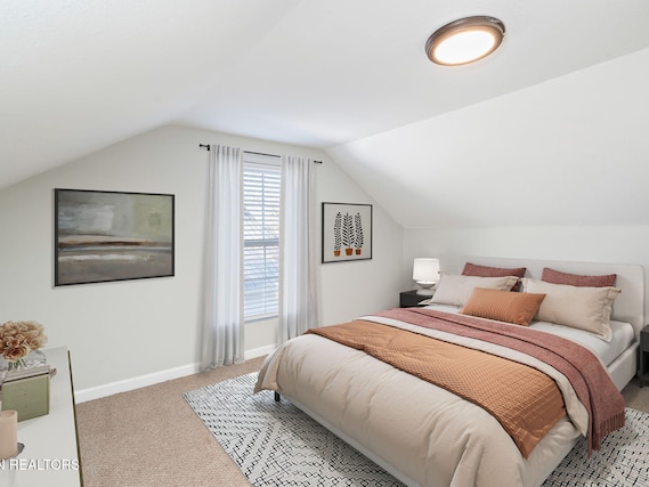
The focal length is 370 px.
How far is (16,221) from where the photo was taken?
274 centimetres

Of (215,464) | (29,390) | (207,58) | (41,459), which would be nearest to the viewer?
(41,459)

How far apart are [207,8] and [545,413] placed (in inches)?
89.4

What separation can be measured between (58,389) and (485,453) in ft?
6.03

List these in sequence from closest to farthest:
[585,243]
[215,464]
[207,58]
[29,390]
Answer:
1. [29,390]
2. [207,58]
3. [215,464]
4. [585,243]

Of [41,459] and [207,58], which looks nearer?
[41,459]

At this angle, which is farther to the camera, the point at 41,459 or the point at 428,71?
the point at 428,71

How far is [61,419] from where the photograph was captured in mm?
1394

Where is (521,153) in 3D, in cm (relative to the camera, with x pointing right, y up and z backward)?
(166, 76, -304)

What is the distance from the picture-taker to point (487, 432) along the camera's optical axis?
5.21 ft

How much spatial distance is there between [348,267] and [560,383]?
2855 millimetres

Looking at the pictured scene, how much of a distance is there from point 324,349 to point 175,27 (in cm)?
201

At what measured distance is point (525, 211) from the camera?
3680 mm

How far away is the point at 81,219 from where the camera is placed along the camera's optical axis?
2.96 meters

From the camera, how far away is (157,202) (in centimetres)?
330

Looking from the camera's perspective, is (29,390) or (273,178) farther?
(273,178)

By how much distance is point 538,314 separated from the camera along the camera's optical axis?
10.4 ft

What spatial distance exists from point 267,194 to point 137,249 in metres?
1.37

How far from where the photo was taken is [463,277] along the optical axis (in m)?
3.88

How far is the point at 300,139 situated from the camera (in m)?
3.89

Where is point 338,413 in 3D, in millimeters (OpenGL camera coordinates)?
(83, -991, -2167)

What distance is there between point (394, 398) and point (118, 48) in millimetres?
1901

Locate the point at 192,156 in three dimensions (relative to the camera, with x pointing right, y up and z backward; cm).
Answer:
(-121, 80, -349)
